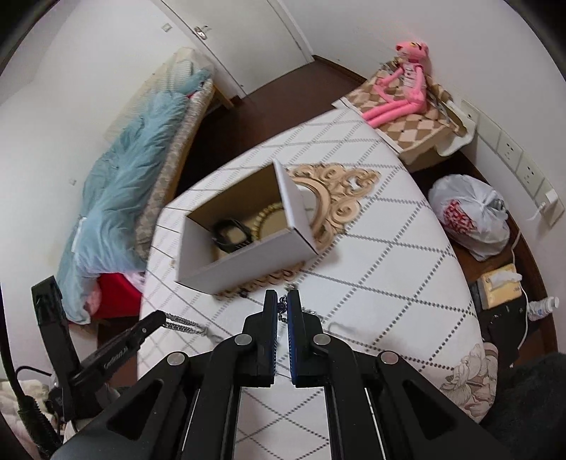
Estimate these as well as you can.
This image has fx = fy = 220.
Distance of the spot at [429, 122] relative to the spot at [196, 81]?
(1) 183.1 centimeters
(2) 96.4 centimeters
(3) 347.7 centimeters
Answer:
(1)
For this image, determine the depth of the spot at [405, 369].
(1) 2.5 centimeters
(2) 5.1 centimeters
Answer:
(2)
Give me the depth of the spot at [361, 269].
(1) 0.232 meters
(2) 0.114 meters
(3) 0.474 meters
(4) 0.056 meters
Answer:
(1)
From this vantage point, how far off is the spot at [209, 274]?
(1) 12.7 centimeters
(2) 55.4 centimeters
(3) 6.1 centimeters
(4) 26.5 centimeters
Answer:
(4)
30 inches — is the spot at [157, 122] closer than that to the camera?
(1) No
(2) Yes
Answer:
(1)
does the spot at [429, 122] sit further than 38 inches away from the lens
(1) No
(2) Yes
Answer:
(1)
